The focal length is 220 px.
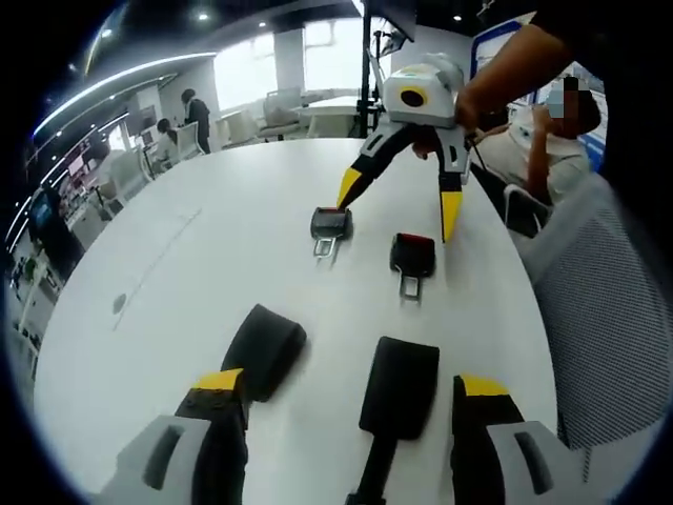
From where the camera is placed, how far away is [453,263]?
254 millimetres

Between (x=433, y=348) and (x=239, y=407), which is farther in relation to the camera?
(x=433, y=348)

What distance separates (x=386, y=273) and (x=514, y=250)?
21.4cm

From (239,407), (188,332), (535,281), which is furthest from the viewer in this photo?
(535,281)

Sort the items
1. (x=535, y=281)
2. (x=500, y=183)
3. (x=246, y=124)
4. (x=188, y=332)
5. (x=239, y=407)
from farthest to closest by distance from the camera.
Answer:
1. (x=246, y=124)
2. (x=500, y=183)
3. (x=535, y=281)
4. (x=188, y=332)
5. (x=239, y=407)

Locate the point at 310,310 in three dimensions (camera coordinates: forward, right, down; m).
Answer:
(0.217, -0.035, 0.037)

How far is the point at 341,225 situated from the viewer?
0.274 meters

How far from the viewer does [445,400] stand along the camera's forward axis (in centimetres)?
15.2

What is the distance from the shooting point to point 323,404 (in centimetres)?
15.7

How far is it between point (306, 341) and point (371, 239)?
155 millimetres

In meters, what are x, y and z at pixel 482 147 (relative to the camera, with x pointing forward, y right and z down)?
(0.863, 0.696, -0.641)

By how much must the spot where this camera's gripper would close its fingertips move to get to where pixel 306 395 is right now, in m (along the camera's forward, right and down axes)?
(0.046, -0.036, 0.041)

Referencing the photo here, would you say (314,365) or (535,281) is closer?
(314,365)

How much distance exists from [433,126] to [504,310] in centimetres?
22.1

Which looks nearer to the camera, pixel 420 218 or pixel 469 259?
pixel 469 259

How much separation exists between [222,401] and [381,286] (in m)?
0.189

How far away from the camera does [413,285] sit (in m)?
0.233

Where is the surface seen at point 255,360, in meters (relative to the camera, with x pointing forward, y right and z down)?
(0.154, -0.071, 0.068)

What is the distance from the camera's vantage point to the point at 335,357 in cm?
18.5

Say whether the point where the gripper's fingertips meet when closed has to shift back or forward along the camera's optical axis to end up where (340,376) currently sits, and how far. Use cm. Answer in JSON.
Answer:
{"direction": "forward", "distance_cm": 5.8}

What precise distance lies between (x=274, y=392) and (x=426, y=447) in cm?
13.2

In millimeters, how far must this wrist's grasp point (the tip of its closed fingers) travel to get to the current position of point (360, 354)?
72

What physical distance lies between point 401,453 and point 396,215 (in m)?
0.299

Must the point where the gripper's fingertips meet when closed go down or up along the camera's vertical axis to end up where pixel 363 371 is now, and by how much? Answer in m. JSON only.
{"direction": "down", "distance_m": 0.024}

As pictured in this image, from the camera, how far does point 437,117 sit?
0.178 metres

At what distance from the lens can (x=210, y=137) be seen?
2.494m

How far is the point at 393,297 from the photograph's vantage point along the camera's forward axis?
0.225 m
